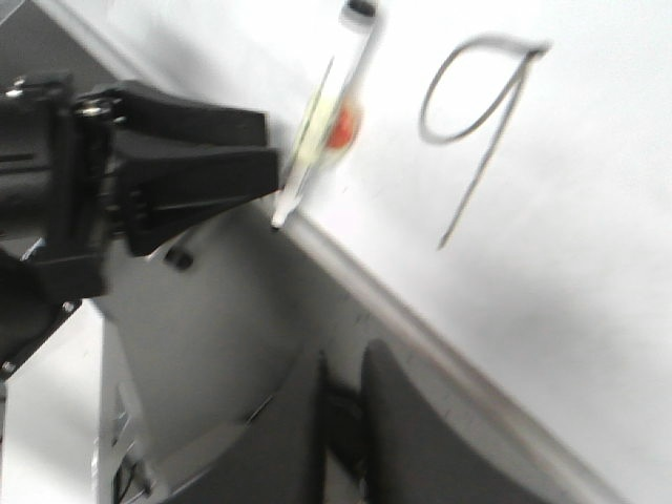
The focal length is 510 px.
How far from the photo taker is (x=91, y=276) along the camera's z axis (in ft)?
0.684

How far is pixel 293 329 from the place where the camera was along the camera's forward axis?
1.081 meters

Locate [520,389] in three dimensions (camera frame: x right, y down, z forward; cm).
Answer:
(9.1, 7.5, 26.1)

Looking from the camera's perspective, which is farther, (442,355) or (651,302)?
(442,355)

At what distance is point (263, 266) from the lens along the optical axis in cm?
107.4

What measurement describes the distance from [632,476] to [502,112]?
17.6 centimetres

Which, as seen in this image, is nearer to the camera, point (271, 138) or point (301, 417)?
point (301, 417)

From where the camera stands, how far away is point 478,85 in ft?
0.712

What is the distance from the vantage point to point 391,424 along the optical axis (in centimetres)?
7.8

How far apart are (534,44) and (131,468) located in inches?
21.45

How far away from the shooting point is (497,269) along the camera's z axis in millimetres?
244

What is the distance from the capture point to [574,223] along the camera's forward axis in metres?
0.213

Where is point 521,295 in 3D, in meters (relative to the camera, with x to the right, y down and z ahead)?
(0.085, 0.025, 0.241)

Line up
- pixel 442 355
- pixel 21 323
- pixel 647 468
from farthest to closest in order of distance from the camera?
pixel 21 323, pixel 442 355, pixel 647 468

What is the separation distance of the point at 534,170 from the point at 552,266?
0.043 metres

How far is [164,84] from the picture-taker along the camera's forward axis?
0.371 m

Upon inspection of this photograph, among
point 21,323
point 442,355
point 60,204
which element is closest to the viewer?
point 60,204

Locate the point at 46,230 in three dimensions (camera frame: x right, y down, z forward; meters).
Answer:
(-0.109, -0.004, 0.192)

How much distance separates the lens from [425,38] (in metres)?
0.224

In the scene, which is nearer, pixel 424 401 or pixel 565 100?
pixel 424 401

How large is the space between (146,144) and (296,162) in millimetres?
103

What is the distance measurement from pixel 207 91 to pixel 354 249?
0.146m

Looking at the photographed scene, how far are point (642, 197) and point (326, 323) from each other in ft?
2.820
